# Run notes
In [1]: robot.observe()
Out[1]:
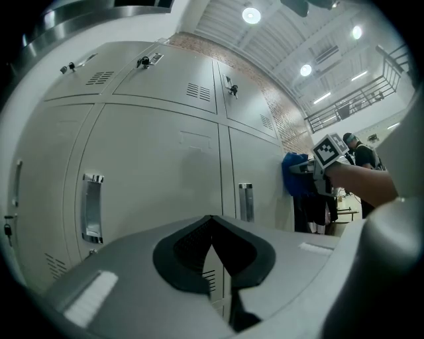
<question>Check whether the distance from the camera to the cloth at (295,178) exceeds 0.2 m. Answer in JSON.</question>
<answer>{"answer": true}</answer>
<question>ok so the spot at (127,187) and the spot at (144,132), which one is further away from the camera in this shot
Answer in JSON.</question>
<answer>{"answer": "spot at (144,132)"}</answer>
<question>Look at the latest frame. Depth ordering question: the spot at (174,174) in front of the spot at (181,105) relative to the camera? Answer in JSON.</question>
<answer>{"answer": true}</answer>
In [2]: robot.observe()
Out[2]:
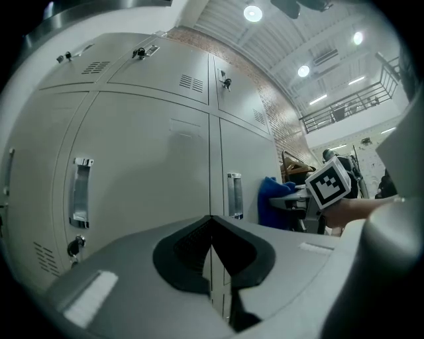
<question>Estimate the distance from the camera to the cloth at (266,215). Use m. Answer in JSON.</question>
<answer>{"answer_m": 0.232}</answer>
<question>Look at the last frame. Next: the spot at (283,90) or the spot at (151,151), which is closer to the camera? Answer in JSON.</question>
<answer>{"answer": "spot at (151,151)"}</answer>
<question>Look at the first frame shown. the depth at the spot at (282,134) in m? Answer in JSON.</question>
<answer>{"answer_m": 1.852}</answer>
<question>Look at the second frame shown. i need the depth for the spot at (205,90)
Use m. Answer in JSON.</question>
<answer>{"answer_m": 0.250}</answer>
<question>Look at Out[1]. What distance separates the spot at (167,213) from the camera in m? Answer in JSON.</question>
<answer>{"answer_m": 0.143}</answer>
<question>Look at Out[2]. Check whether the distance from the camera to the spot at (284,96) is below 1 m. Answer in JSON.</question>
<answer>{"answer": false}</answer>
